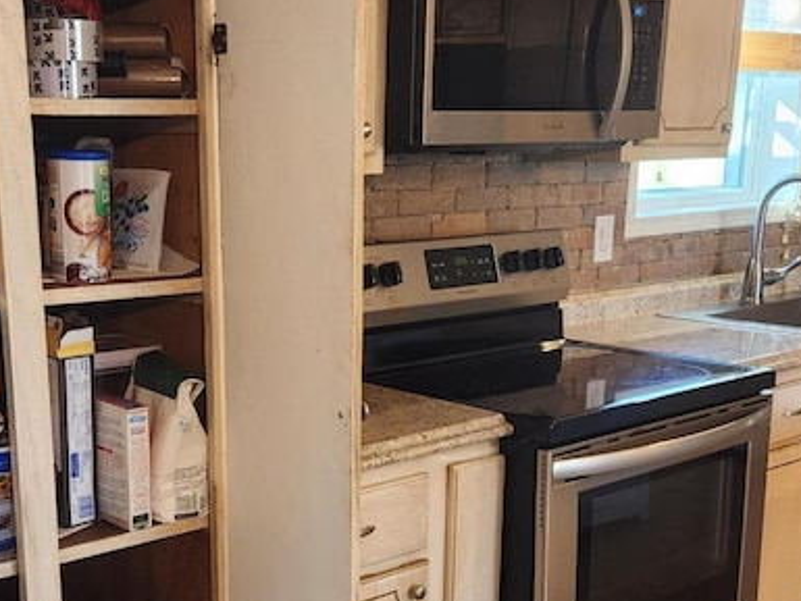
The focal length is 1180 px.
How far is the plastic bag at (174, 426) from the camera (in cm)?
177.1
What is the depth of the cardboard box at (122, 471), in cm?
174.5
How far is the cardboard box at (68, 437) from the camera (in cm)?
170.2
